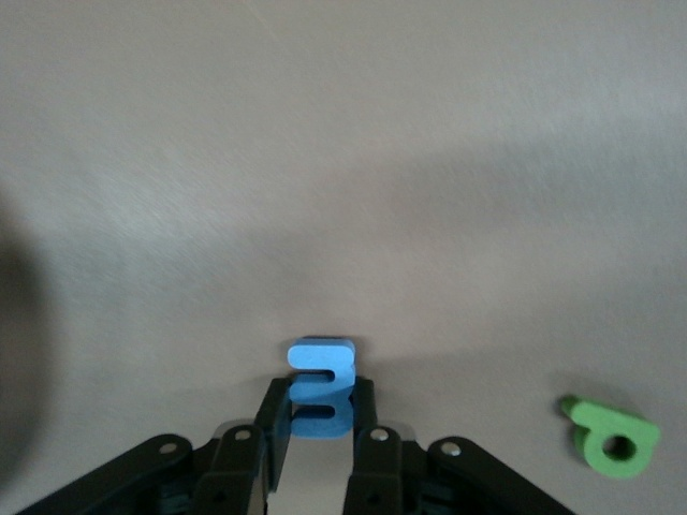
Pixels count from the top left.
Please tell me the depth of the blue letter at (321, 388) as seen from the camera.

15.0 cm

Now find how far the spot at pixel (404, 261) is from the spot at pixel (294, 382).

5.9 cm

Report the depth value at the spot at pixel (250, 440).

11.5 cm

